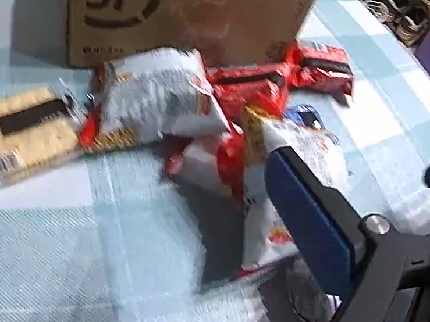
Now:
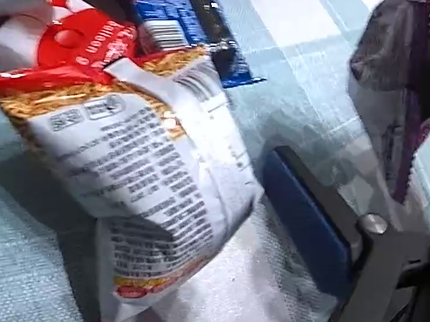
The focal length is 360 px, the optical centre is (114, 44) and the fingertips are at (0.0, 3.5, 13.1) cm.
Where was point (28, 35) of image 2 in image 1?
[208, 151]
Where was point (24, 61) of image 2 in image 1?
[209, 169]
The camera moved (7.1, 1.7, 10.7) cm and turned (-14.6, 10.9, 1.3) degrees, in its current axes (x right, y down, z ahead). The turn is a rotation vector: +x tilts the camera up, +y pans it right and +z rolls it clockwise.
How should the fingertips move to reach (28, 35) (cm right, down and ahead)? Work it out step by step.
In image 1: (208, 151)
Lens distortion: too large to triangulate
Estimated depth: about 19.3 cm
Right of the camera = (x - centre x) * depth / focal length = (28 - 114) * 19.3 / 360 = -4.6 cm
Down from the camera = (y - centre y) * depth / focal length = (35 - 44) * 19.3 / 360 = -0.5 cm
From the fingertips = (right, down, depth) - fingertips = (-4.6, -0.5, 19.3) - (0.0, 3.5, 13.1) = (-4.6, -4.0, 6.2) cm
Between the fingers? no
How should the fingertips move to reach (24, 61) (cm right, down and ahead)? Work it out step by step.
In image 1: (209, 169)
Lens distortion: too large to triangulate
Estimated depth: about 18.6 cm
Right of the camera: about -4.8 cm
Down from the camera: about 0.9 cm
From the fingertips = (right, down, depth) - fingertips = (-4.8, 0.9, 18.6) - (0.0, 3.5, 13.1) = (-4.8, -2.6, 5.5) cm
Between the fingers? no
